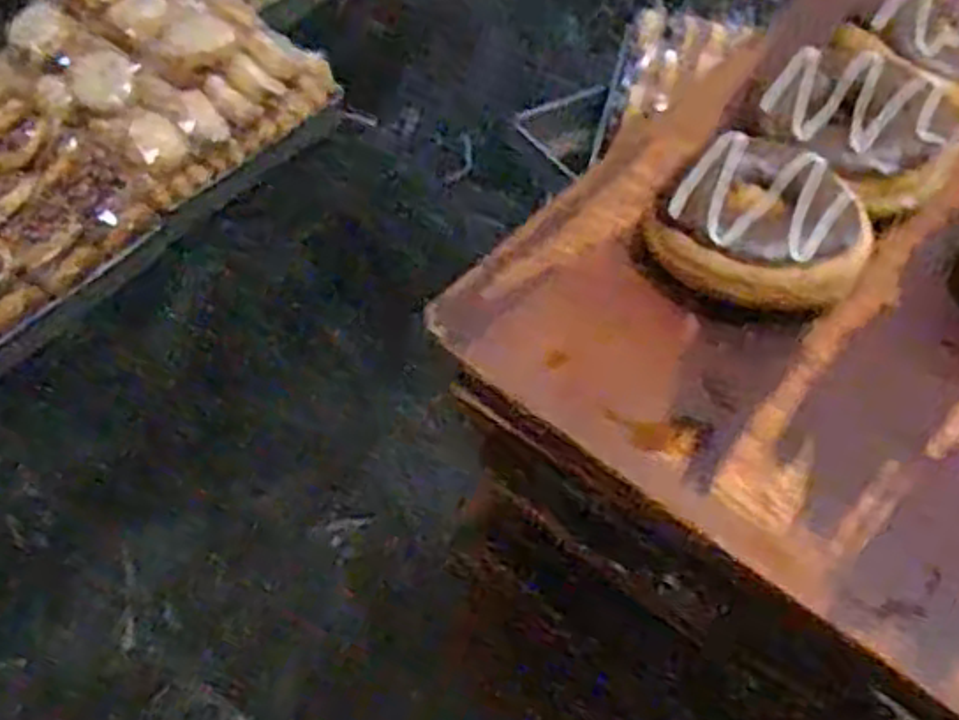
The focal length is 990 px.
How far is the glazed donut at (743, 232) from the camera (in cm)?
44.9
